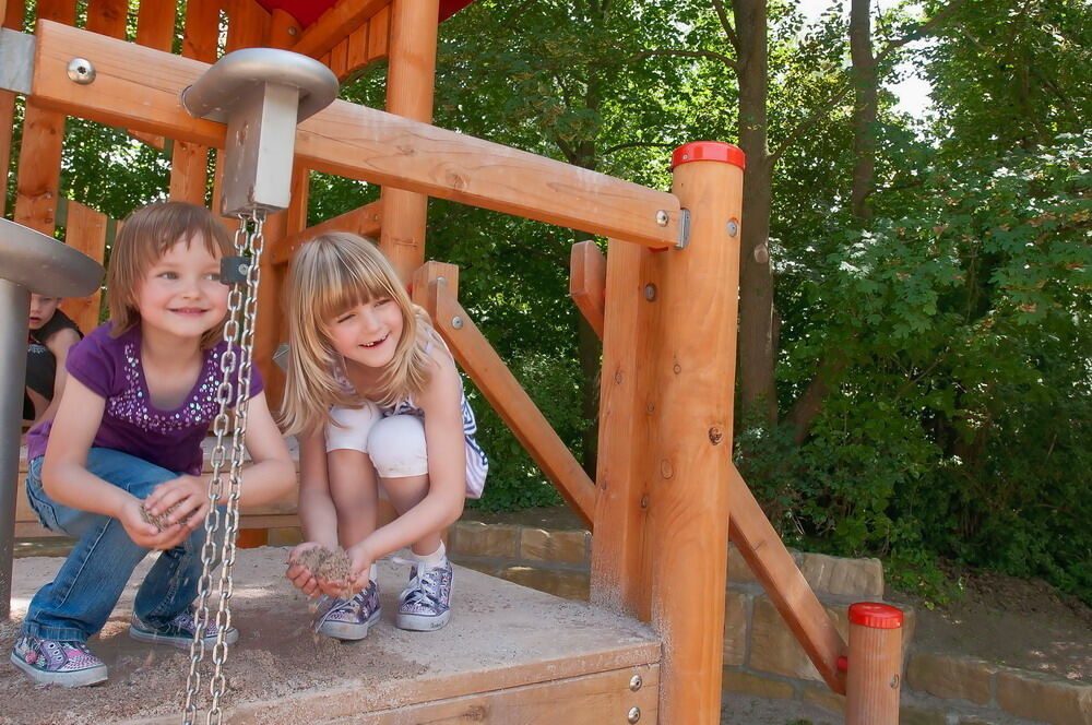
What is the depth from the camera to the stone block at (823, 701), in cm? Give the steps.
Edge pixels: (800, 688), (845, 706)
Physical size across the view ~ 24.9 cm
Apparent size = sqrt((845 - 800)**2 + (706 - 688)**2) = 48 px
Focal length ~ 930 px
Distance = focal length * physical size / apparent size = 930 * 24.9 / 48 = 482.4 cm
